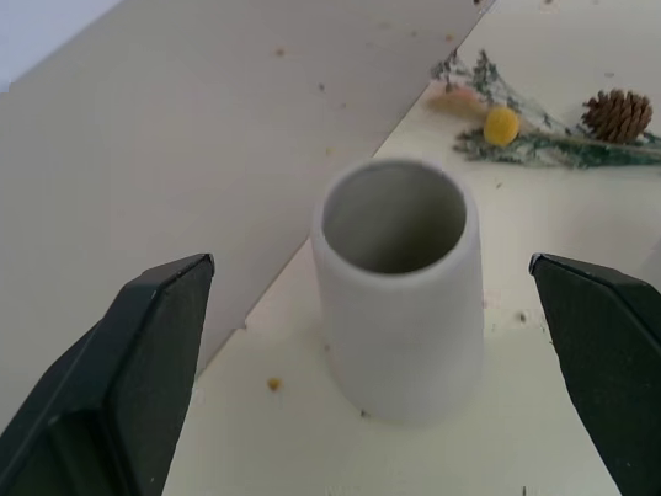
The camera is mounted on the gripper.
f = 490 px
> From the camera's viewpoint, is the spot at pixel (521,180) closer in than the spot at pixel (579,398)? (yes/no)
No.
> What's the depth of the spot at pixel (169,304) in this frame?
0.078 m.
> Estimate the real-world distance between the spot at pixel (340,85) and the spot at pixel (169,304).
0.373 m.
